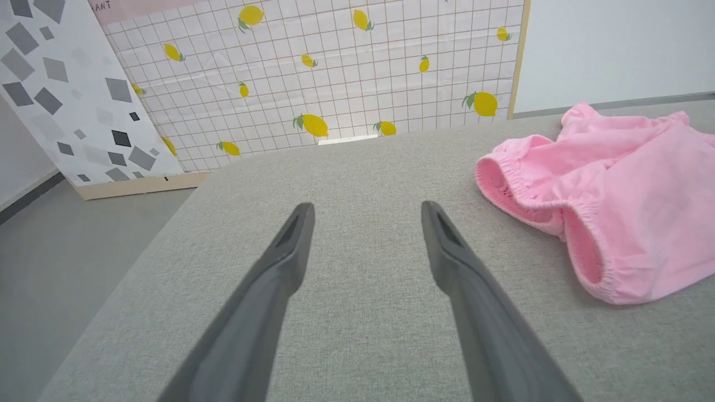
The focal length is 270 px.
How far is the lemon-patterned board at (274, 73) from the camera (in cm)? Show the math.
True size ≈ 125.7 cm
Endpoints: (138, 97), (520, 30)
Size in the image = √((520 - 138)² + (97 - 30)²) = 388 px
Depth = focal length · true size / size in the image = 270 · 125.7 / 388 = 87.5 cm
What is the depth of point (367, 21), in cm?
78.8
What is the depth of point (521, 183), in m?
0.247
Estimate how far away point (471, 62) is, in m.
0.848
